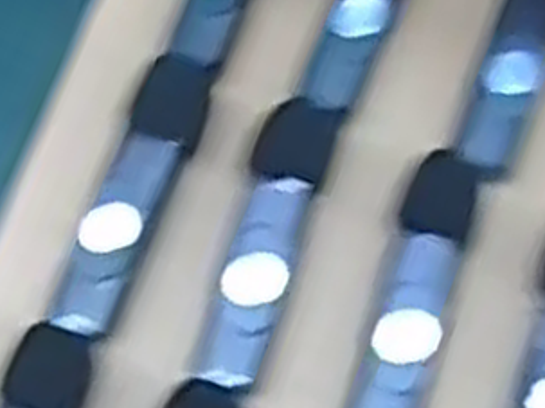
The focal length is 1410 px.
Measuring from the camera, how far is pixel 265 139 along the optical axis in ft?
1.030

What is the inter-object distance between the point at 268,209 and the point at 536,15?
7.7 cm

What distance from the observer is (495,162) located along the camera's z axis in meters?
0.319

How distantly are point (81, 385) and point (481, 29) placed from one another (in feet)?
0.395

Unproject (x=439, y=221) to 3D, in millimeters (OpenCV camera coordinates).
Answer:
(37, 4, 314)

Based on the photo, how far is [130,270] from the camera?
0.306 meters

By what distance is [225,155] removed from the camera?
1.039 ft

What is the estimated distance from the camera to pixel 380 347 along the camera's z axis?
30.0cm

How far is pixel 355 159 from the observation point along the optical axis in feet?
1.039

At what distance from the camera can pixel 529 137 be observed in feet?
1.053

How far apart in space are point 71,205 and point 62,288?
0.74 inches

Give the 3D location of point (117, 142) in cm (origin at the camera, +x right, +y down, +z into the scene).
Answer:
(-3.4, -1.4, 31.1)

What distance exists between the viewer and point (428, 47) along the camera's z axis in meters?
0.324

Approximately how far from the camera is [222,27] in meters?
0.319

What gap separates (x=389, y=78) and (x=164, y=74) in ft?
0.168

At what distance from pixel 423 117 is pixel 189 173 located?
54mm

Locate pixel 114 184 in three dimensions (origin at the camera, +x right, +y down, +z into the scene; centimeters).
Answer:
(-3.5, -0.4, 30.7)

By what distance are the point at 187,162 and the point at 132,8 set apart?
0.039m
